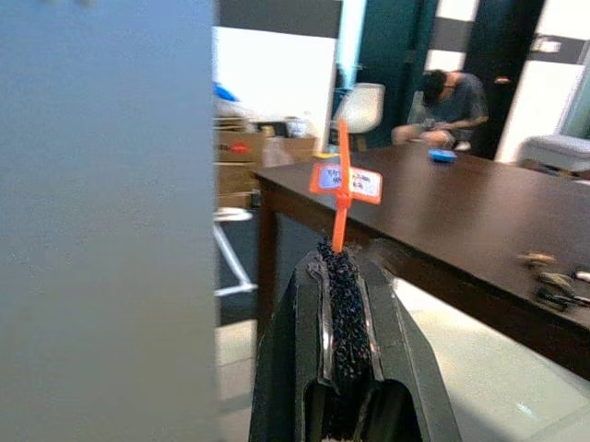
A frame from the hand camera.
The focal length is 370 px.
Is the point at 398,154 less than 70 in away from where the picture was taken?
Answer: yes
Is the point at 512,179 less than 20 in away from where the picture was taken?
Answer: no
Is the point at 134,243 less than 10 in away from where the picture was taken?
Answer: no
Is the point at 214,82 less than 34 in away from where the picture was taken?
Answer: yes
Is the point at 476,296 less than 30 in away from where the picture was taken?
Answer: yes
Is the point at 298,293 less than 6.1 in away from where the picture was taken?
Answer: yes
